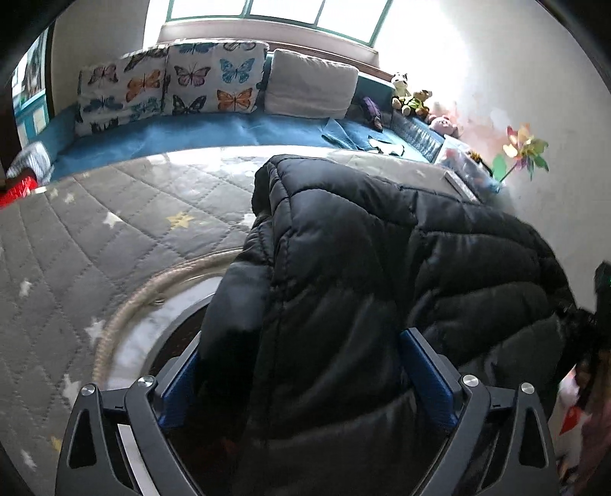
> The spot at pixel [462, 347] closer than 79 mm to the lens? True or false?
False.
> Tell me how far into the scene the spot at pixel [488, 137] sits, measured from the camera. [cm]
The spot at pixel [488, 137] sits about 107.0 cm away.
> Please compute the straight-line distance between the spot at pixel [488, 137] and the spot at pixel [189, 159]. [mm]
That's roughly 1786 mm.
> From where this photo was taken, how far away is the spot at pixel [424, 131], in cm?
Approximately 134.5 cm.
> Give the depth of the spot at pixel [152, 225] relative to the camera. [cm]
It's roughly 19.2 cm from the lens.
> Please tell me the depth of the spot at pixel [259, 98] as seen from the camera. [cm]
I'd estimate 120.7 cm.
